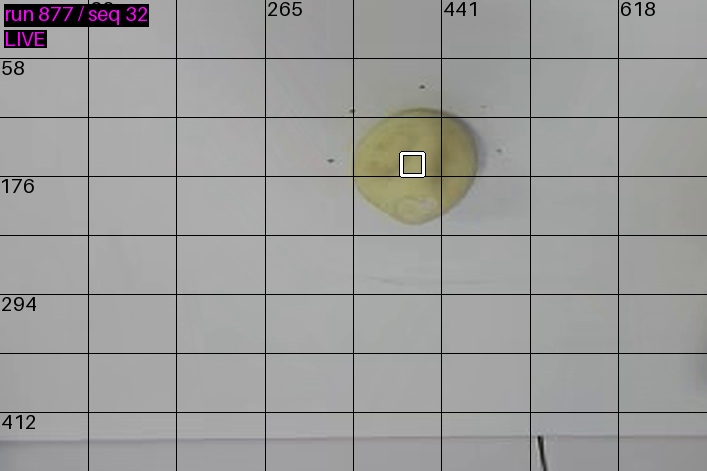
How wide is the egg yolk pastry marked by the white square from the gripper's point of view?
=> I'd say 2.4 inches.
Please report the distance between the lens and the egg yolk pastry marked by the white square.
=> Looks like 18.5 inches.
